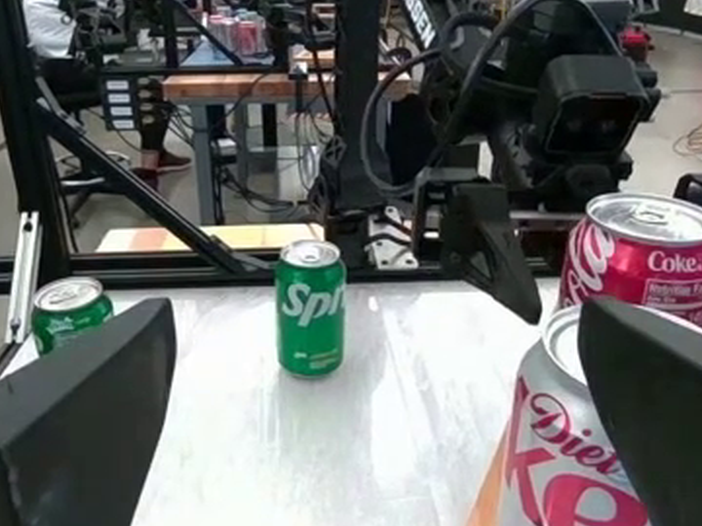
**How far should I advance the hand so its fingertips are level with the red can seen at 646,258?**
approximately 14.6cm

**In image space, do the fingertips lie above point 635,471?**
yes

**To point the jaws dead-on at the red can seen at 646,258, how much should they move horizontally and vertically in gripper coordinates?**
right by 12.4cm / down by 4.6cm

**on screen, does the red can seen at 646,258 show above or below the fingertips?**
above

